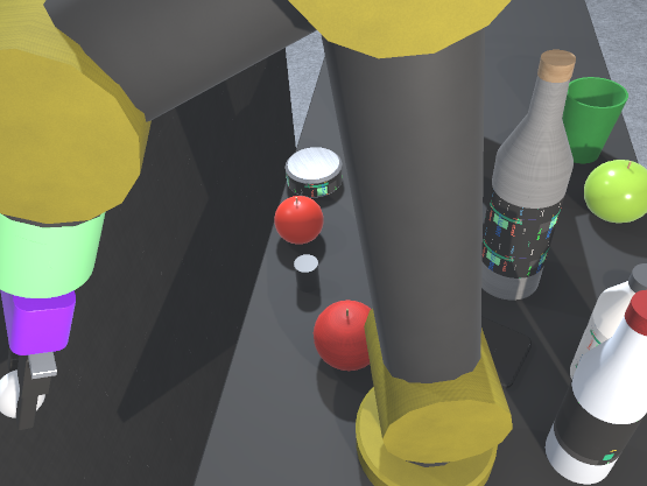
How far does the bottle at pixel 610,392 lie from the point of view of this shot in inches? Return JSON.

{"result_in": 19.3}

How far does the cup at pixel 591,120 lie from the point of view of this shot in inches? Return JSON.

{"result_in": 33.7}

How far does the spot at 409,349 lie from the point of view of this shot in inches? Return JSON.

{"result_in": 17.4}

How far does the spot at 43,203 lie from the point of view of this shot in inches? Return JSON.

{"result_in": 12.4}

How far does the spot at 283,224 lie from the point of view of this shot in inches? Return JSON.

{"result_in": 31.4}

